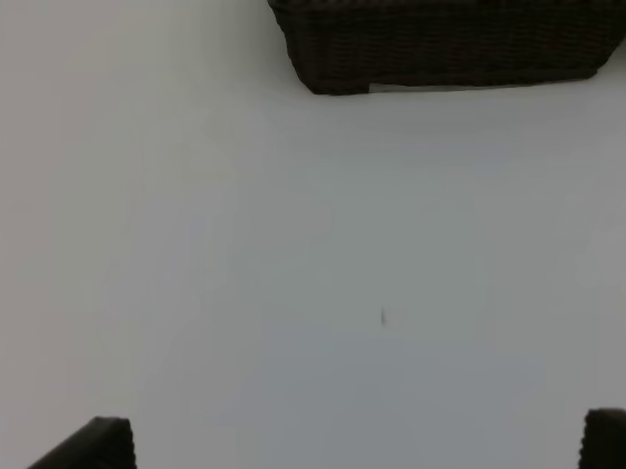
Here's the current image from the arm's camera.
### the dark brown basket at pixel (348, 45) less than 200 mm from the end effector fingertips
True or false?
False

